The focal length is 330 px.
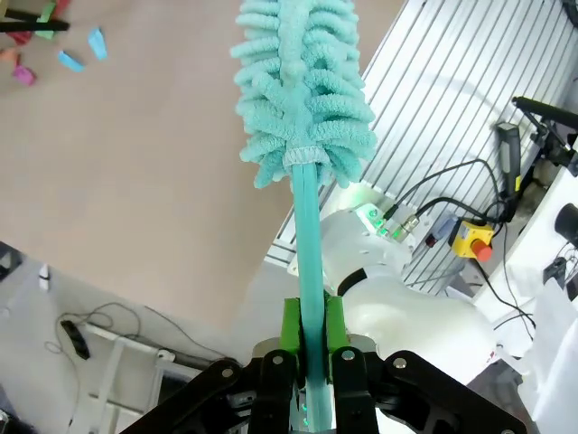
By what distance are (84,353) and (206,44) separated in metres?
2.237

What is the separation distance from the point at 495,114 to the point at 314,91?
0.637m

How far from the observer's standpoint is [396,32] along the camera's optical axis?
491 mm

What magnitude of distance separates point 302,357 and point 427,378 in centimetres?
5.1

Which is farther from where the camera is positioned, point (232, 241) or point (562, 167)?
point (562, 167)

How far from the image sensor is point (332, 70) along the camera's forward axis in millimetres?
124

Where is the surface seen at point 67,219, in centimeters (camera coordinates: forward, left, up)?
(44.2, 36.1, 0.5)

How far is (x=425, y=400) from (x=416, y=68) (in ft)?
1.911

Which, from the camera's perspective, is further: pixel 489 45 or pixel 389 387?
pixel 489 45

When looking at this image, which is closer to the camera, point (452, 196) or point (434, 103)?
point (434, 103)

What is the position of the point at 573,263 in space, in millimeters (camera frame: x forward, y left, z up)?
(663, -777, -113)

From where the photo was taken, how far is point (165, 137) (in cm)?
40.4

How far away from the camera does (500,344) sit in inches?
29.42

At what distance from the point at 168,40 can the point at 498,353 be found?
3.338ft

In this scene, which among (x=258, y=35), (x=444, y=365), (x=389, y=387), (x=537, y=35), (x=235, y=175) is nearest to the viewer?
(x=389, y=387)

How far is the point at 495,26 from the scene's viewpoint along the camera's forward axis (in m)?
0.482

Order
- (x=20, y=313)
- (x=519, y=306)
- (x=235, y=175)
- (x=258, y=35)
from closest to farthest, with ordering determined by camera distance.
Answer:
(x=258, y=35) → (x=235, y=175) → (x=519, y=306) → (x=20, y=313)

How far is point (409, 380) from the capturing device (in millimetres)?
90

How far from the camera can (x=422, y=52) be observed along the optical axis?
510 mm

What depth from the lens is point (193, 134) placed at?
40.7cm

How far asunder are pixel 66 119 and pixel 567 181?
0.948m

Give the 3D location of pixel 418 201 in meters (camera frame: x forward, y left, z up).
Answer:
(0.642, -0.260, 0.044)

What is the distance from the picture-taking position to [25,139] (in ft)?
1.212
